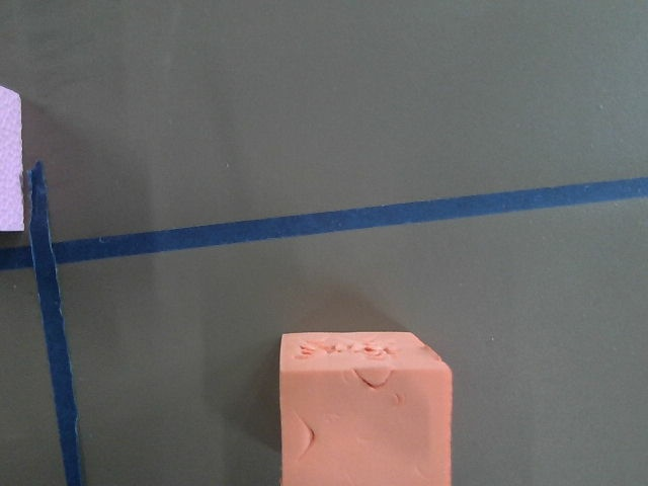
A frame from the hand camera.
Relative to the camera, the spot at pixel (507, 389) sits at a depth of 0.229 m.
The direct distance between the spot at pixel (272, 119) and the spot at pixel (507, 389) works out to 0.171 m.
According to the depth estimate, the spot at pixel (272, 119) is 0.215 m from the camera.
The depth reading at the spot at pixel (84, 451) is 0.215 m.
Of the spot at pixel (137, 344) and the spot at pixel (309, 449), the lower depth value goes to the spot at pixel (309, 449).
